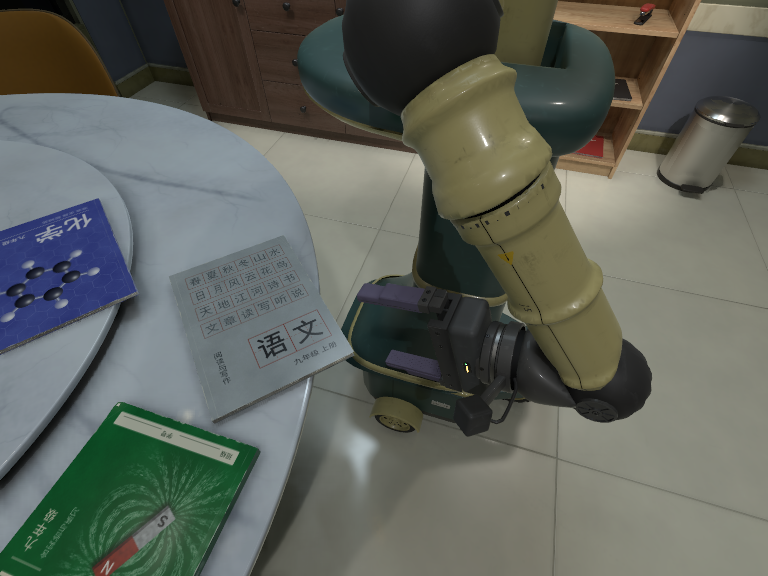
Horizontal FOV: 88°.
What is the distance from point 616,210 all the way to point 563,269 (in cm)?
193.5

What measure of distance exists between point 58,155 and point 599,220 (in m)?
1.957

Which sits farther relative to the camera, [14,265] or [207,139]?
[207,139]

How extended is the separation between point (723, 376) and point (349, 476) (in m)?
1.274

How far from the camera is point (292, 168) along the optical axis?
7.030 ft

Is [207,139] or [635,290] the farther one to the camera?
[635,290]

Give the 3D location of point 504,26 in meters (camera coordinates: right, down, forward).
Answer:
(0.151, -0.327, 0.501)

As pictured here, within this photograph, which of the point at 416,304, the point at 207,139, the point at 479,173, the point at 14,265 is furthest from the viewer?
the point at 207,139

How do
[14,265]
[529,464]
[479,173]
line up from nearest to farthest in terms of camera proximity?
[479,173] < [14,265] < [529,464]

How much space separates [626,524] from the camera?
3.494 ft

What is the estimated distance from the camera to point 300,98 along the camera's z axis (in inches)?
84.74

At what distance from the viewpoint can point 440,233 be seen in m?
0.699

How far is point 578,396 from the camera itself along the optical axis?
0.339 meters

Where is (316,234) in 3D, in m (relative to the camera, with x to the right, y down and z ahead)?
(-0.304, -0.241, 1.804)

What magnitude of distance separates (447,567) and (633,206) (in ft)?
5.775

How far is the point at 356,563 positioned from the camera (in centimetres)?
101.3

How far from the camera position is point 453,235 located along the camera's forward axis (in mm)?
691

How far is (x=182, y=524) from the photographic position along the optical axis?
39.3 centimetres

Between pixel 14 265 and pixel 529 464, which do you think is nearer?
pixel 14 265

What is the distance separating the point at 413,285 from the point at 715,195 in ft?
6.418

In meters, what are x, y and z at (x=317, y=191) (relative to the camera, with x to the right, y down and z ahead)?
(-0.334, -0.485, 2.010)

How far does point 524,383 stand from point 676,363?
1.351 meters

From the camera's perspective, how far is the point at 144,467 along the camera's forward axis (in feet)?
1.405
